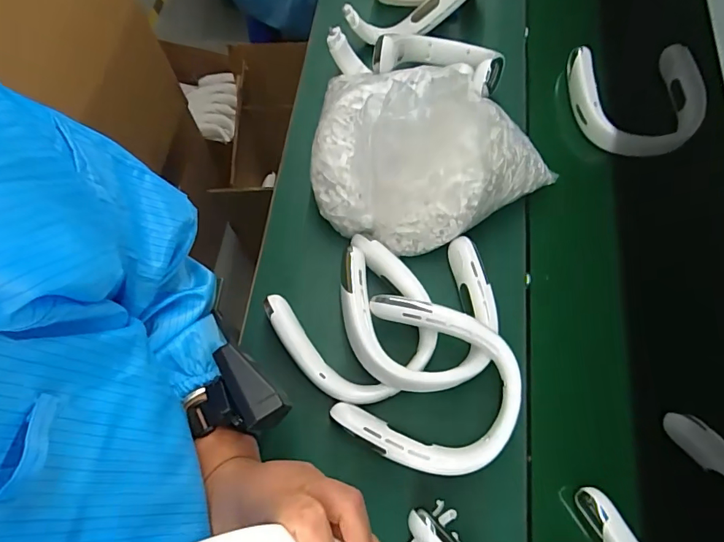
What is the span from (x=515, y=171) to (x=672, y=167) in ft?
0.844

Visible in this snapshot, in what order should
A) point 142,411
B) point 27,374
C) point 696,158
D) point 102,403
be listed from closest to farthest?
point 27,374, point 102,403, point 142,411, point 696,158

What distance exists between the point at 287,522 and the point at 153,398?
4.08 inches

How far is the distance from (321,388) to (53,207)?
1.364 ft

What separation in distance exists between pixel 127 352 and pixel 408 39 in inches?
26.46

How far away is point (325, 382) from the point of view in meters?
0.574

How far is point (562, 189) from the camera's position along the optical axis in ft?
2.325

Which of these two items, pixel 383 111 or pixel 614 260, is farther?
pixel 614 260

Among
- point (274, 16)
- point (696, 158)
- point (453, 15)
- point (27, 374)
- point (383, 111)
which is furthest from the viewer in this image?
point (274, 16)

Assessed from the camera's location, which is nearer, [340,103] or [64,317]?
[64,317]

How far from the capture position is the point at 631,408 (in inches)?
23.95

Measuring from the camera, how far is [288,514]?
257 millimetres

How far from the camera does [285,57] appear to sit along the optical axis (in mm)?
1036

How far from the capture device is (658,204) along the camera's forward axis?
2.235 feet

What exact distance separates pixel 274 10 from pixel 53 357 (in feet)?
3.787

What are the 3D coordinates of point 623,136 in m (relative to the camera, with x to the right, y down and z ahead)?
(0.395, -0.203, 0.696)

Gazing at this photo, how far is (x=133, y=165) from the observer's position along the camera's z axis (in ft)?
1.062

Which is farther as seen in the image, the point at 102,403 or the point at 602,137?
the point at 602,137

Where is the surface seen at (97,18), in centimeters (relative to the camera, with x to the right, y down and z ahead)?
(-43.9, -42.1, 76.7)

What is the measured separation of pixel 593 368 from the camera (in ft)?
2.072

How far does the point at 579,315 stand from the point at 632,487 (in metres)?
0.224

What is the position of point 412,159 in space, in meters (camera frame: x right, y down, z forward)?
(0.061, -0.135, 0.558)

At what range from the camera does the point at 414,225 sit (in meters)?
0.614
